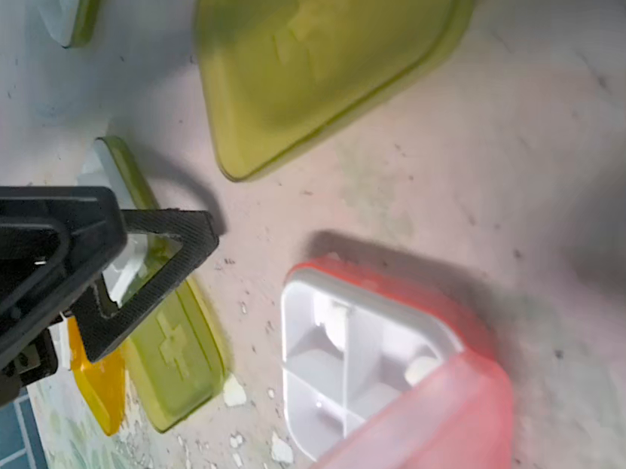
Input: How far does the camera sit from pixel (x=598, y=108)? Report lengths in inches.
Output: Around 4.4 in.
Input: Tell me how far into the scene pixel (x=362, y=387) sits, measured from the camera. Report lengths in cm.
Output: Pixel (x=362, y=387) sits about 15.7 cm away.
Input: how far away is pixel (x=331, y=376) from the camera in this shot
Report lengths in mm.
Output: Around 163 mm.
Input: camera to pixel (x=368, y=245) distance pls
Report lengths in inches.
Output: Estimated at 6.4 in.
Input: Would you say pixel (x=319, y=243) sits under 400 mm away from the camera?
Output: Yep.
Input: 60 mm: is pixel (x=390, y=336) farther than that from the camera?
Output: Yep.
